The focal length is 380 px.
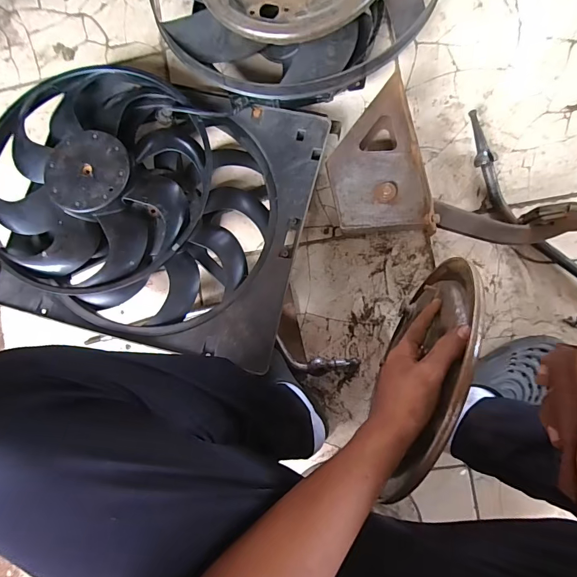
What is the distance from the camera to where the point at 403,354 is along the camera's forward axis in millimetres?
388

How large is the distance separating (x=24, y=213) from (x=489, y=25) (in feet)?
2.574

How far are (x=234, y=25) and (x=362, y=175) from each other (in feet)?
0.911

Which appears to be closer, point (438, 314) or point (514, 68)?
point (438, 314)

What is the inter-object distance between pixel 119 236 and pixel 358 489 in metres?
0.471

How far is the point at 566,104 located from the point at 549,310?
0.327 m

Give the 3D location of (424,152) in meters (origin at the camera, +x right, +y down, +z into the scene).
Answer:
(0.222, -0.225, 0.643)

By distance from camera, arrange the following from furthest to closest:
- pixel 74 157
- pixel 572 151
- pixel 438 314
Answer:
1. pixel 572 151
2. pixel 74 157
3. pixel 438 314

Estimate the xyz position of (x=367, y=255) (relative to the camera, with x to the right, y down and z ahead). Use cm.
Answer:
(13.2, -5.5, 65.0)

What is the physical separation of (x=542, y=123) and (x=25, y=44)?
881mm

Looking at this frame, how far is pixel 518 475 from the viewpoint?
0.461 metres

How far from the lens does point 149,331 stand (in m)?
0.561

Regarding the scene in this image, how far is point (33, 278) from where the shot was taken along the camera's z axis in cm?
53.5

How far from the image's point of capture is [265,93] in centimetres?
56.6

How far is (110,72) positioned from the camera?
57.7cm

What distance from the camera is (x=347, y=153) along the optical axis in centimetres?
59.0

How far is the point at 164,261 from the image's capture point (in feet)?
1.794

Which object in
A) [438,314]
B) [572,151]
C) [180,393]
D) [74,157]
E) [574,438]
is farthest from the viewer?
[572,151]

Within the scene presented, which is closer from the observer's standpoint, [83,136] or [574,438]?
[574,438]

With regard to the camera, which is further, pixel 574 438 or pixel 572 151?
pixel 572 151

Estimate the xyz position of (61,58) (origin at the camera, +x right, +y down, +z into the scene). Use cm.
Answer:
(-40.2, -40.5, 65.0)

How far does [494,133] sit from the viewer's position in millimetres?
635

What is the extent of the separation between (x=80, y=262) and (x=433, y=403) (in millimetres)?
516
